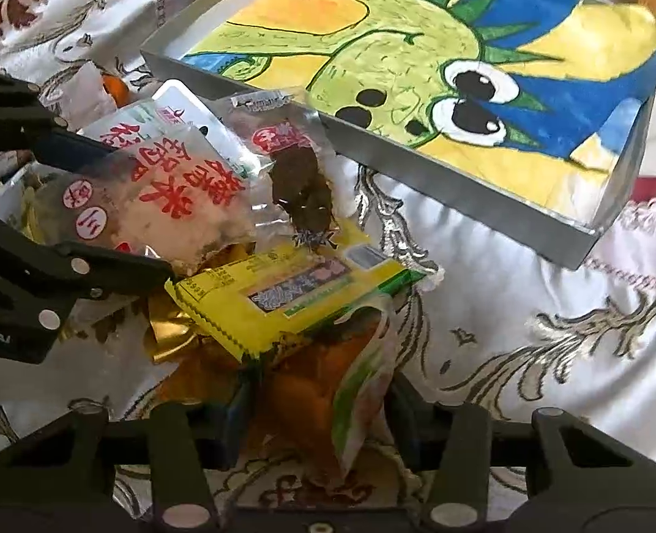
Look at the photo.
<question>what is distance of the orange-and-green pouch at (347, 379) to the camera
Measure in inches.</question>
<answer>That's 5.3in.</answer>
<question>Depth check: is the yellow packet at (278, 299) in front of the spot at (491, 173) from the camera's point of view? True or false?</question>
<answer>true</answer>
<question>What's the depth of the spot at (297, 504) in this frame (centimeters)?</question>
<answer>The depth is 13.2cm.</answer>
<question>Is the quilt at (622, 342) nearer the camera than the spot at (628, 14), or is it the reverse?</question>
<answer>Closer: the quilt at (622, 342)</answer>
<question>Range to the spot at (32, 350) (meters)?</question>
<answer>It's about 0.111m away.</answer>
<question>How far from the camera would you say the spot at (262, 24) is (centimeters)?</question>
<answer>Roughly 35.6cm from the viewpoint.</answer>
